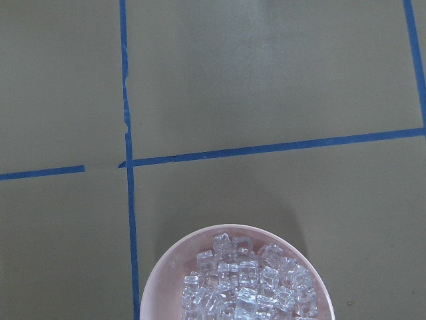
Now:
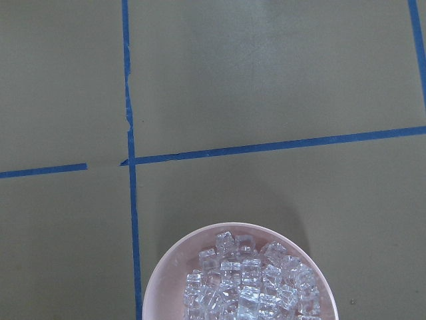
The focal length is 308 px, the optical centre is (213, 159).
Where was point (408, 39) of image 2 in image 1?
[404, 41]
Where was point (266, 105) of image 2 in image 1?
[263, 107]
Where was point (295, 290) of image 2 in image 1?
[292, 291]
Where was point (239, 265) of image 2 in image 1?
[237, 266]
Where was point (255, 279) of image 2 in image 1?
[252, 281]
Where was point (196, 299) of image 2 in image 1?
[194, 301]
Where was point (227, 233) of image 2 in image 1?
[225, 235]
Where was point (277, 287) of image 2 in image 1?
[274, 289]
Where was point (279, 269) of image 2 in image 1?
[276, 271]
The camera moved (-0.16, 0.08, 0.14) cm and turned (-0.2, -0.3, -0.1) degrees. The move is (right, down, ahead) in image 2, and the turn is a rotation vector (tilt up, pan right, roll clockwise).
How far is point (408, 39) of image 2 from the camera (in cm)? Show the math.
Match in image 1: (404, 41)
Lens distortion: small
Corrected for the turn = (404, 41) rotated by (0.2, 0.3, 0.1) degrees = (407, 40)
Disparity in x = 407 - 408 = -1 px, too small to triangulate
Depth by eye ≈ 40.5 cm
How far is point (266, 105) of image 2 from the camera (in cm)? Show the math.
Match in image 1: (263, 107)
Lens distortion: small
Corrected for the turn = (263, 107) rotated by (0.2, 0.3, 0.1) degrees = (265, 106)
Disparity in x = 265 - 266 = -1 px, too small to triangulate
Depth by eye ≈ 42.9 cm
